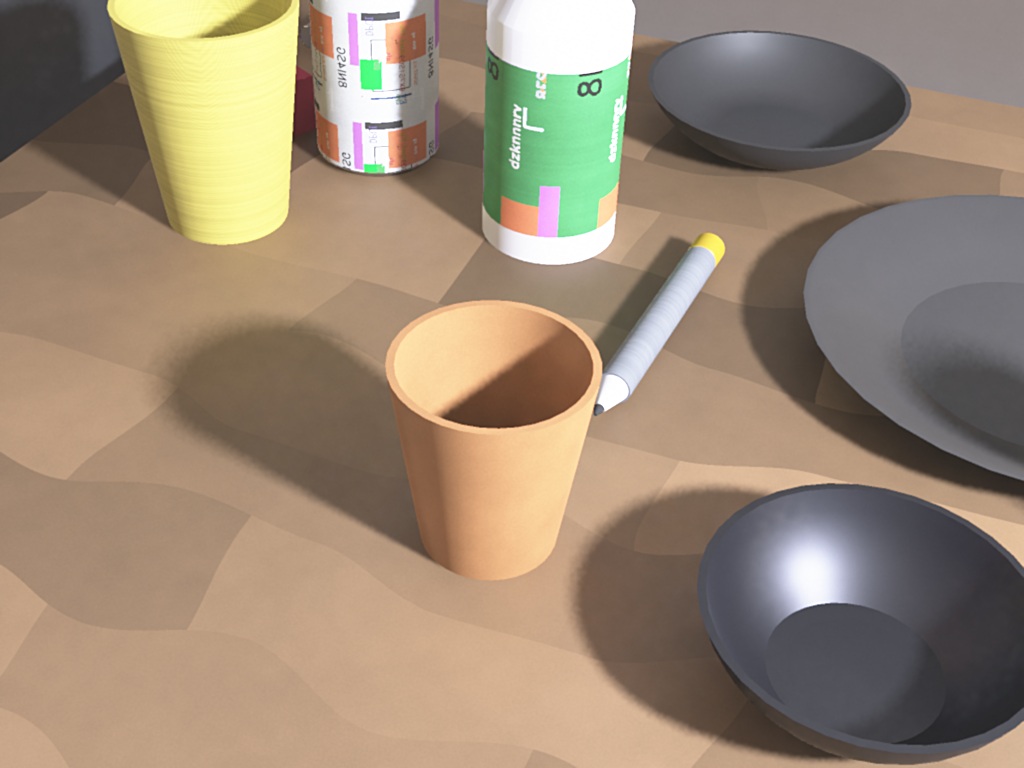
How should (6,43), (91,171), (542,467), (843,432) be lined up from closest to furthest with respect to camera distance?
(542,467) → (843,432) → (91,171) → (6,43)

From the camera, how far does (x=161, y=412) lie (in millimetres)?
567

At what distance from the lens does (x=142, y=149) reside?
2.415ft

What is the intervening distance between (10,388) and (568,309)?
9.83 inches

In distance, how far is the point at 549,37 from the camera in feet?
1.932

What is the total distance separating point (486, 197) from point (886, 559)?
276mm

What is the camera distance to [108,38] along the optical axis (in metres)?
0.857

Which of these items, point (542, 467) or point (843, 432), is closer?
point (542, 467)

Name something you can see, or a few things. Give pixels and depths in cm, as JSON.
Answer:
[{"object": "cup", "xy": [488, 473], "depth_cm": 45.4}]

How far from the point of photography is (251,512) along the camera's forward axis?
20.58 inches

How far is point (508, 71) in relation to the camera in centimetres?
60.8

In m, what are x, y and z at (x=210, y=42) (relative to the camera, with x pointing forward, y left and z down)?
(0.587, 0.131, -0.148)

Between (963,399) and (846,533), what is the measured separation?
0.416 ft

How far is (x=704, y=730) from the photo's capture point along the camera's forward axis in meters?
0.450

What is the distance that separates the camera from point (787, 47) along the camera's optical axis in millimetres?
804

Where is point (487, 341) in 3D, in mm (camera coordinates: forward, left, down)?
(503, 9, -16)

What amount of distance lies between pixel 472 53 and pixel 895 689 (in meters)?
0.515

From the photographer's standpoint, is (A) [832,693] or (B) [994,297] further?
(B) [994,297]
